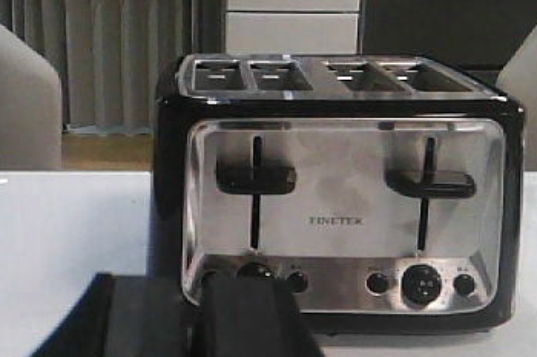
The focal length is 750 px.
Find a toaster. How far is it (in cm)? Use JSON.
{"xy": [356, 180], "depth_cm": 51.2}
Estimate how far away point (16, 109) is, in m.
1.63
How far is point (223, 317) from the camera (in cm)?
10.3
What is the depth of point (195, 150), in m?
0.51
